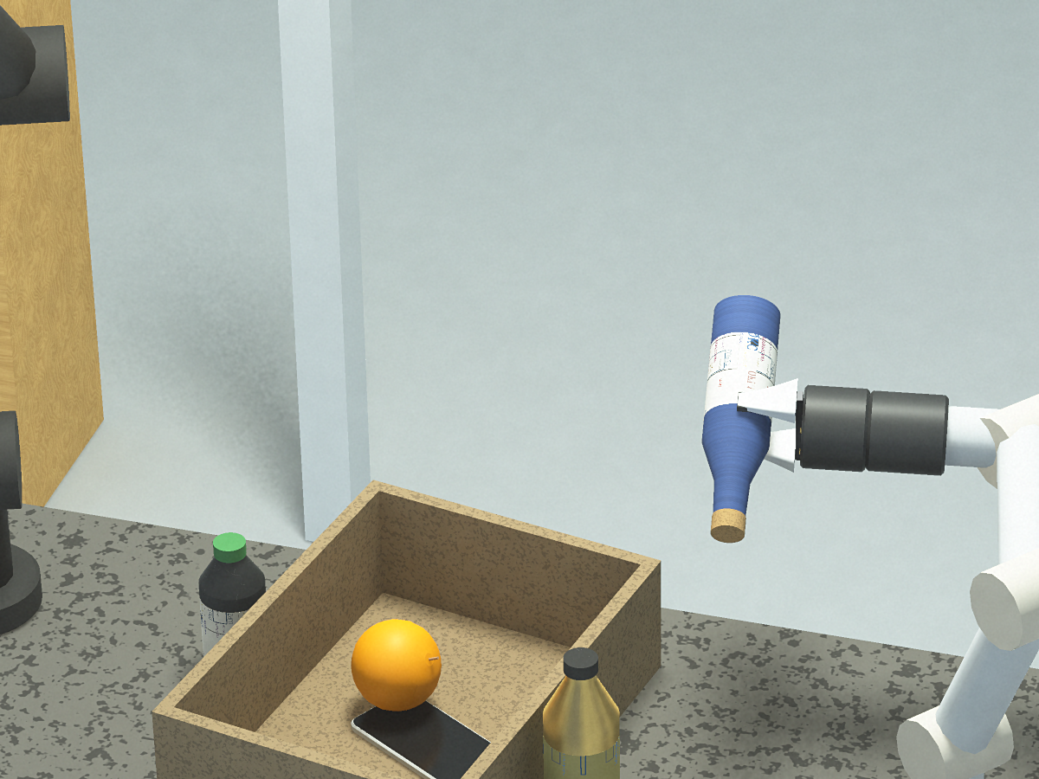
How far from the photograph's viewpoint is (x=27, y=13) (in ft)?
17.655

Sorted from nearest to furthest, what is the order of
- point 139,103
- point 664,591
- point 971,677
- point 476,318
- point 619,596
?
1. point 971,677
2. point 619,596
3. point 664,591
4. point 476,318
5. point 139,103

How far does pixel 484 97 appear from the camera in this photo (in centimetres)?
657.8

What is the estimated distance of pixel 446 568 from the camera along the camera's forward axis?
13.609 feet

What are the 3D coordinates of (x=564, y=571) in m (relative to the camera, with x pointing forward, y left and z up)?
(4.081, -0.041, -0.168)

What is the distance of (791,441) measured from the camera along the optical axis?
393.4 centimetres

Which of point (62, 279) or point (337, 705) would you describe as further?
point (62, 279)

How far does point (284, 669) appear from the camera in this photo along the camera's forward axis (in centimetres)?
404.7

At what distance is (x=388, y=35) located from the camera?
6.743 metres

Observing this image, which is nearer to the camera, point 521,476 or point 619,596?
point 619,596

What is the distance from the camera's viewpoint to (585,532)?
18.455 ft

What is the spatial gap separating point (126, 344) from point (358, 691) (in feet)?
6.602

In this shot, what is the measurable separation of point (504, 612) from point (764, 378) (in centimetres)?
39.4

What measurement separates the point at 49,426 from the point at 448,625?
1.608 metres

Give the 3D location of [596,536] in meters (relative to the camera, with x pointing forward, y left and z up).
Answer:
(5.618, -0.098, -0.186)

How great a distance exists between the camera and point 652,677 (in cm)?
408.8

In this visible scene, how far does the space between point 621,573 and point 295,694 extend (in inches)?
12.59
